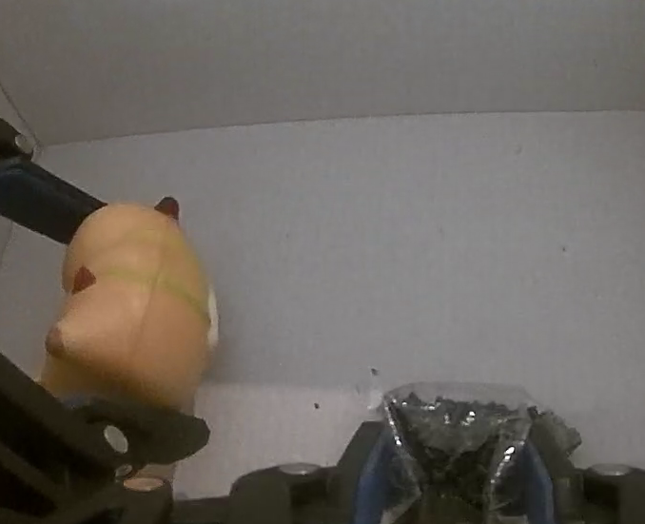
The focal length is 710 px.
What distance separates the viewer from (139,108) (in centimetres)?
27.4

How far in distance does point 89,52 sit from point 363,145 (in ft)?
0.363

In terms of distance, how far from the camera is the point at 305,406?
0.686 feet

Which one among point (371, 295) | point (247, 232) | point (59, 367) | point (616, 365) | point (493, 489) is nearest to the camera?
point (493, 489)

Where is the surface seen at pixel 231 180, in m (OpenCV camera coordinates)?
(-0.034, -0.030, 0.263)

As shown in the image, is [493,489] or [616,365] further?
[616,365]

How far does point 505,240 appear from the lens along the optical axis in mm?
225

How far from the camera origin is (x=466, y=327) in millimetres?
211

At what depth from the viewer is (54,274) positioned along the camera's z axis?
258mm

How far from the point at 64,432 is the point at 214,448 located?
82 mm

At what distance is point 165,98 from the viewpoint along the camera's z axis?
0.881ft

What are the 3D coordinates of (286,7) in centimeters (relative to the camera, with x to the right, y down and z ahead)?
(-1.4, -8.4, 22.5)

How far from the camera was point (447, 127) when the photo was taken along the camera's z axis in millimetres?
254

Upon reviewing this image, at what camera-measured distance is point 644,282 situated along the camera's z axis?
0.673ft

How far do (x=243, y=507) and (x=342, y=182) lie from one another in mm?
176

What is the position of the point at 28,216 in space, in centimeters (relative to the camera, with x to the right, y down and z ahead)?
(-8.7, -1.3, 19.5)

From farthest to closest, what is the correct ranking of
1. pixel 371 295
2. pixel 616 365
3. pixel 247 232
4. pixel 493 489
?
pixel 247 232
pixel 371 295
pixel 616 365
pixel 493 489

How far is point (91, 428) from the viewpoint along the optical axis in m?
0.142

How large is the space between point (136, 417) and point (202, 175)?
125 millimetres

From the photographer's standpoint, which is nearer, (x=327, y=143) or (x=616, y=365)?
(x=616, y=365)

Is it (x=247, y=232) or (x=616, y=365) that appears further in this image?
(x=247, y=232)

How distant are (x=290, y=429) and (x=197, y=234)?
3.26 inches

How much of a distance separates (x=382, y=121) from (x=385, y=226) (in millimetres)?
48
